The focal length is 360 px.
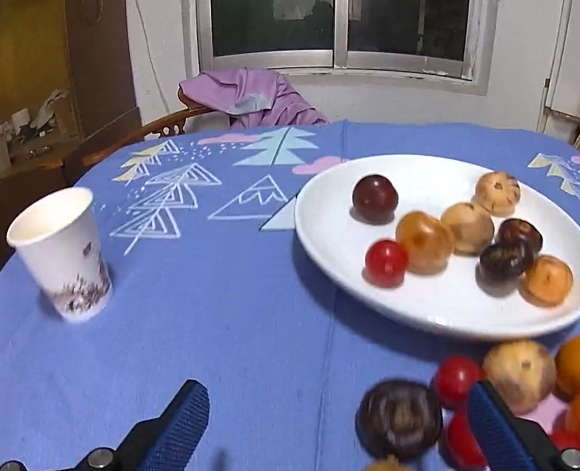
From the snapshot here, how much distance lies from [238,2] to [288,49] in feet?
1.008

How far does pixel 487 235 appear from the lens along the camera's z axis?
0.820 ft

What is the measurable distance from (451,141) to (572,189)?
0.200 m

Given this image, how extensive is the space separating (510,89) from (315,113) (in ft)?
2.994

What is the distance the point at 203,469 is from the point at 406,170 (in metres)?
0.330

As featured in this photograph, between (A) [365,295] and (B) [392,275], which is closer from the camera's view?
(A) [365,295]

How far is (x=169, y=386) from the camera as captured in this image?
0.631 feet

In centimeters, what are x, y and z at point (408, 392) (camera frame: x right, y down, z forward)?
(5.7, 7.5, 15.5)

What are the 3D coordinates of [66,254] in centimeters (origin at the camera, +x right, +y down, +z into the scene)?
(-15.4, 0.7, 21.2)

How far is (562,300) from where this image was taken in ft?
0.642

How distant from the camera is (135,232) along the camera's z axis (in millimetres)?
343

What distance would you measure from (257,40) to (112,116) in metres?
0.649

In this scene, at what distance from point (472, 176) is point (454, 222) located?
12.9 cm

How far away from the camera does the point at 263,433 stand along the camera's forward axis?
0.165 m

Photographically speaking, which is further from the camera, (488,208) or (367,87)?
(367,87)

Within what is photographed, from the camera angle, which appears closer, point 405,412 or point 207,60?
point 405,412

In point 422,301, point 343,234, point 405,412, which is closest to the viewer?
point 405,412

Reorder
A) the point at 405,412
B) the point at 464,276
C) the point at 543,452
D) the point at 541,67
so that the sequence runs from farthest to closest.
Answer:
the point at 541,67
the point at 464,276
the point at 405,412
the point at 543,452

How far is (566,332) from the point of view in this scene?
196 mm

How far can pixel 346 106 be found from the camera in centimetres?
134.1

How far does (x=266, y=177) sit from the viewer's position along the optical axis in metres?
0.414

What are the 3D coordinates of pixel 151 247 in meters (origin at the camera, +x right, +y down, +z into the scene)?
(-0.130, 0.008, 0.320)

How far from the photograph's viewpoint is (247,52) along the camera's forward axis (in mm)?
1365
